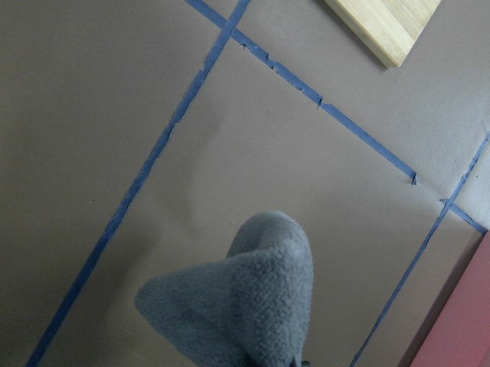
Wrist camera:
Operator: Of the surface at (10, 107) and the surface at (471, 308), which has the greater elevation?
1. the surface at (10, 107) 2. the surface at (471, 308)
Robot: 2.
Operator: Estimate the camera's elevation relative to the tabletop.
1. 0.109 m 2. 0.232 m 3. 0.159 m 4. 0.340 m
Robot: 4.
